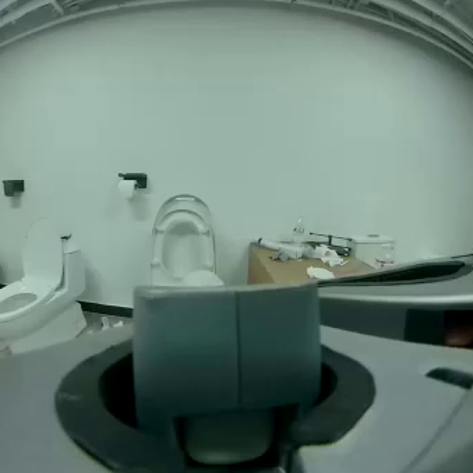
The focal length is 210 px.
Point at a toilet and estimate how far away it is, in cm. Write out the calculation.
Position in the image: (182, 254)
Edges: (152, 239), (214, 239)
Size in pixels = 214 - 152 = 62 px
Actual size ≈ 34.3 cm
Distance = focal length · actual size / size in pixels = 210 · 34.3 / 62 = 116.2 cm
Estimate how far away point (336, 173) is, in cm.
133.8
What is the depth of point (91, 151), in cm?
139.9
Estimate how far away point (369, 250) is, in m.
1.18
